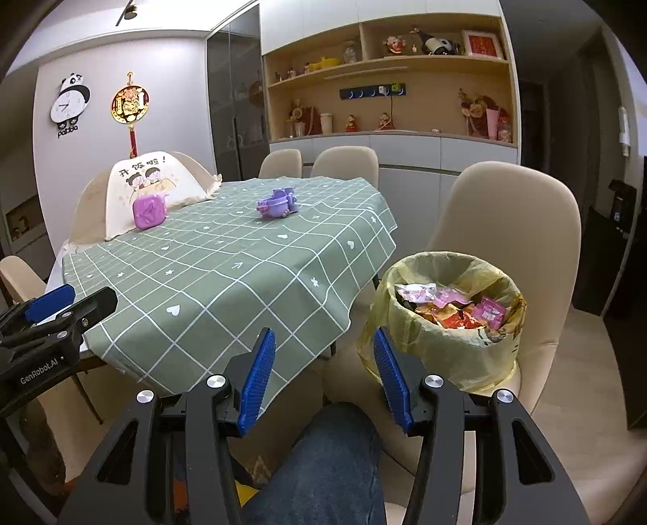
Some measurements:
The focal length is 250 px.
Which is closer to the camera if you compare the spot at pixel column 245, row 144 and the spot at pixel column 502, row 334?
The spot at pixel column 502, row 334.
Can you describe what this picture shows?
A fisheye view of a dining area shows a table with a green checked cloth, beige chairs, a lined bin full of colorful wrappers on one chair, and black grippers with blue tips in the foreground.
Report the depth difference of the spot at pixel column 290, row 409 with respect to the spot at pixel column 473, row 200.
316 mm.
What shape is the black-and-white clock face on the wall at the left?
Round
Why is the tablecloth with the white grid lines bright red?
It's green, not red.
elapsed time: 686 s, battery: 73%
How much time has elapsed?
686 s
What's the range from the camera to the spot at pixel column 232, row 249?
342 mm.
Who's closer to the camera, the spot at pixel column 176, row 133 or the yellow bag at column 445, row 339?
The yellow bag at column 445, row 339.
